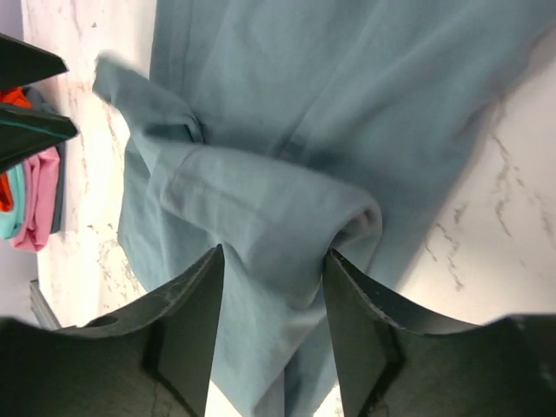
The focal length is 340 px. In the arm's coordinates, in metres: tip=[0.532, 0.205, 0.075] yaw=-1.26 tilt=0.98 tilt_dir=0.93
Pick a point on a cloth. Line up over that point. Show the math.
Cloth: pixel (287, 113)
Spot straight below the gripper: (284, 252)
Offset right in the picture ≈ -0.037 m
Offset up in the picture ≈ 0.071 m
Picture right, in the arm's axes = (cos(yaw), sin(yaw)) = (cos(-1.26), sin(-1.26)) = (0.306, -0.952)
Picture up, in the arm's axes = (-sin(yaw), cos(yaw)) = (0.952, 0.306)
Move = offset right × picture right + offset up × picture up = -0.037 × (0.306, -0.952) + 0.071 × (0.952, 0.306) = (0.056, 0.057) m
Goal = tip + move = (0.532, 0.205) + (0.056, 0.057) = (0.588, 0.262) m
Length of the move = √(0.056² + 0.057²) = 0.080 m
Lined up before the move (within 0.02 m)? 0.080 ≥ 0.02, so no
